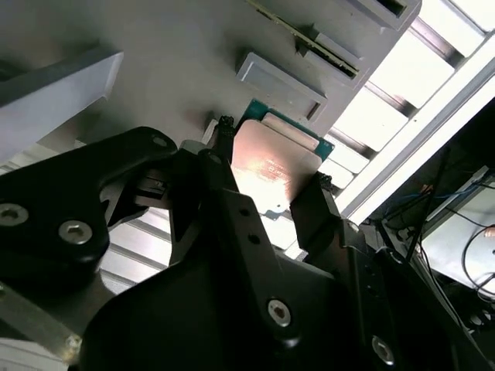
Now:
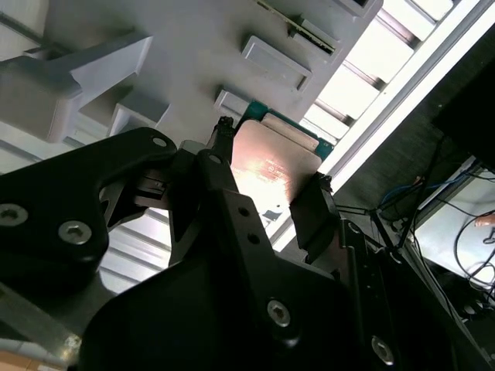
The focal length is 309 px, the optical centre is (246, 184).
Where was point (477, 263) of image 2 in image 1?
[486, 274]
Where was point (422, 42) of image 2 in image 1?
[466, 58]
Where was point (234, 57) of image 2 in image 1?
[228, 79]
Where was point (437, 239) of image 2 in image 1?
[445, 250]
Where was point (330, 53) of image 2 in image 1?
[352, 76]
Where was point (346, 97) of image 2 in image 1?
[366, 125]
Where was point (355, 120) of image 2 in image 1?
[376, 153]
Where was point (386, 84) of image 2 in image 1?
[417, 110]
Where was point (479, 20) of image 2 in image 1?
out of view
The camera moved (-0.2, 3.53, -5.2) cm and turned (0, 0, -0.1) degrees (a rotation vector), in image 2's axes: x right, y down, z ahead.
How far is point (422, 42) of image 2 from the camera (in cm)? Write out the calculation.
In image 1: (466, 58)
Lens distortion: small
With the camera's turn undone = (466, 58) rotated by (0, 0, 0.1) degrees = (466, 58)
Shift in x = 466 − 422 = 44 px
Pixels from centre = 466 − 246 = 220 px
Depth = (focal length × move right − pixels from centre × move ahead) / shift = (309 × (-0.2) − 220 × (-5.2)) / 44 = (-61.8 − (-1144)) / 44 = 1082.2 / 44 = 24.6 cm
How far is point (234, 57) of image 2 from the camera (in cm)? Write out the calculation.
In image 1: (228, 79)
Lens distortion: small
With the camera's turn undone = (228, 79) rotated by (0, 0, 0.1) degrees = (228, 79)
Shift in y = 79 − 57 = 22 px
Pixels from centre = 79 − 184 = -105 px
Depth = (focal length × move down − pixels from centre × move ahead) / shift = (309 × 3.53 − (-105) × (-5.2)) / 22 = (1090.77 − 546) / 22 = 544.77 / 22 = 24.8 cm
